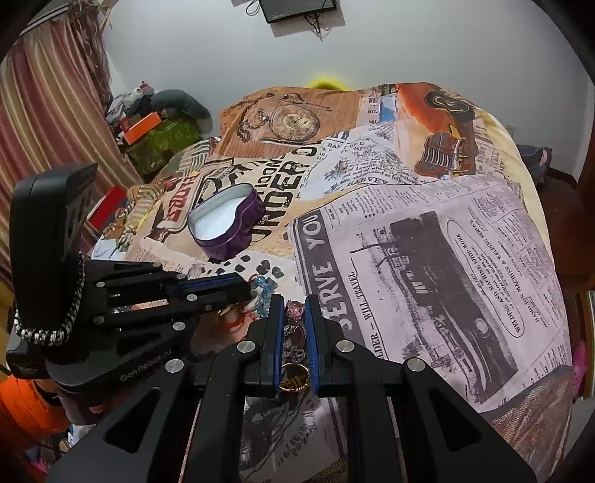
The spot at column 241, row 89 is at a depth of 125.9 centimetres.
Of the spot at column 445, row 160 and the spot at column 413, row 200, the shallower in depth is the spot at column 413, row 200.
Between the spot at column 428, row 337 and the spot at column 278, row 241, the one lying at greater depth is the spot at column 278, row 241.
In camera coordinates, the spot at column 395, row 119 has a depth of 49.5 centimetres.
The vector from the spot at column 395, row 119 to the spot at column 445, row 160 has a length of 26.9 centimetres.
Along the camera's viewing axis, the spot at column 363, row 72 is 97.3 centimetres out.
